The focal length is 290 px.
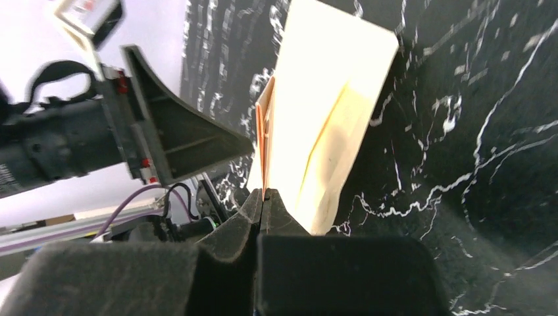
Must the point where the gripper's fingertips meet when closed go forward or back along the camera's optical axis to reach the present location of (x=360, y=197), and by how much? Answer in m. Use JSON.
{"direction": "forward", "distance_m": 0.062}

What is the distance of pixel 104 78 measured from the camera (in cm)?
20.3

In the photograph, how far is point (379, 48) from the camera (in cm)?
18.1

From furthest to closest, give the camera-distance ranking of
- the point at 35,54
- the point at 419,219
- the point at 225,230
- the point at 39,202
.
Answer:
the point at 39,202 → the point at 35,54 → the point at 419,219 → the point at 225,230

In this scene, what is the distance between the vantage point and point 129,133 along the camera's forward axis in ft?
0.698

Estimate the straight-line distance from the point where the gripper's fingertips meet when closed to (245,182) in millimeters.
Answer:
216

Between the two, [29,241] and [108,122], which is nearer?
[108,122]

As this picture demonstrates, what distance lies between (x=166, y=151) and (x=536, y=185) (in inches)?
8.58

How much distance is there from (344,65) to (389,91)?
4.2 centimetres

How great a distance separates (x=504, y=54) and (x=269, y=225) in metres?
0.133

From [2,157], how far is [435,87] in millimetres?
279

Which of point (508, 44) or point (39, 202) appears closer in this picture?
point (508, 44)

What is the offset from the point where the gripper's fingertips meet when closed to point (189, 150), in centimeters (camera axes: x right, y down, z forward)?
(-6.3, -2.6, 7.3)

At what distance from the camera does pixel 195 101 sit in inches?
18.78

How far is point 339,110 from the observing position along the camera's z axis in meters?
0.216

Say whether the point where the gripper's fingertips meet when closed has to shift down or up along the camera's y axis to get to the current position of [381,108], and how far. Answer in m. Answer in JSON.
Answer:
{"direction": "up", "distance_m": 0.052}

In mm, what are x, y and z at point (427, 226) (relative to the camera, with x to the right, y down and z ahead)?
(90, 39, 172)

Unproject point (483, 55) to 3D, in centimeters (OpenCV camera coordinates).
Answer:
(9.9, -5.1, 13.7)

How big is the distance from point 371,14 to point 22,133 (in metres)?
0.250

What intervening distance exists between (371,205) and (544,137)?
0.104 m

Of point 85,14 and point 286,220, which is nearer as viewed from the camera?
point 286,220

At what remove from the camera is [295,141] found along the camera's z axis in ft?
0.872

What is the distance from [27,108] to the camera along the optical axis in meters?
0.203

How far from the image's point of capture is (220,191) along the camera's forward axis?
1.439 feet

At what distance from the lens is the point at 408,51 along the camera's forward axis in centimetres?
16.7

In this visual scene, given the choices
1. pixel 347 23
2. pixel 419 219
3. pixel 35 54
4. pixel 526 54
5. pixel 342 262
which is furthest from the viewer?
pixel 35 54

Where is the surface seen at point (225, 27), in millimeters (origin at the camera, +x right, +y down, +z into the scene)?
(-67, -165, 353)
